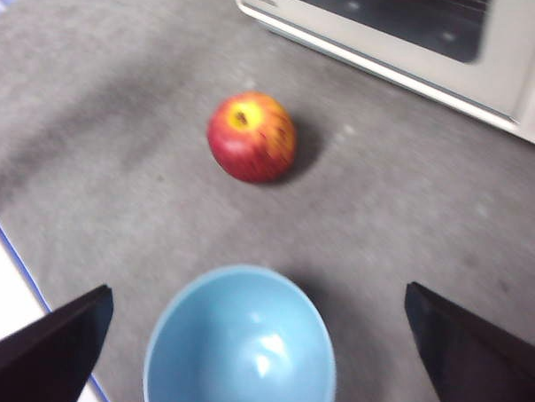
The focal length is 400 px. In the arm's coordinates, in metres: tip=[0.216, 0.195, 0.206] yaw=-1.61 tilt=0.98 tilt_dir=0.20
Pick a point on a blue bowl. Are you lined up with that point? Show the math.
Blue bowl: at (240, 345)
Where the gripper would land if it went straight down: (330, 370)
Error right in the image ≈ -0.073 m
Error up in the image ≈ 0.028 m
Image right, in the arm's axes = (cos(yaw), sin(yaw)) = (cos(-1.61), sin(-1.61)) = (-0.039, -0.999)
Image up, in the arm's axes = (-sin(yaw), cos(yaw)) = (0.999, -0.039)
Move = error right × image right + error up × image up = -0.073 × (-0.039, -0.999) + 0.028 × (0.999, -0.039) = (0.031, 0.072) m
Target = tip + move = (0.216, 0.195) + (0.031, 0.072) = (0.247, 0.267) m
Length of the move = √(0.031² + 0.072²) = 0.078 m
Lined up (within 0.02 m)? 0.078 ≥ 0.02, so no
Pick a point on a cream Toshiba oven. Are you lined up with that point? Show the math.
Cream Toshiba oven: at (455, 45)
Where the gripper would land if it went straight down: (330, 370)
Error right in the image ≈ 0.107 m
Error up in the image ≈ 0.196 m
Image right, in the arm's axes = (cos(yaw), sin(yaw)) = (cos(-1.61), sin(-1.61)) = (-0.039, -0.999)
Image up, in the arm's axes = (-sin(yaw), cos(yaw)) = (0.999, -0.039)
Move = error right × image right + error up × image up = 0.107 × (-0.039, -0.999) + 0.196 × (0.999, -0.039) = (0.192, -0.115) m
Target = tip + move = (0.216, 0.195) + (0.192, -0.115) = (0.408, 0.080) m
Length of the move = √(0.192² + (-0.115)²) = 0.224 m
Lined up (within 0.02 m)? 0.224 ≥ 0.02, so no
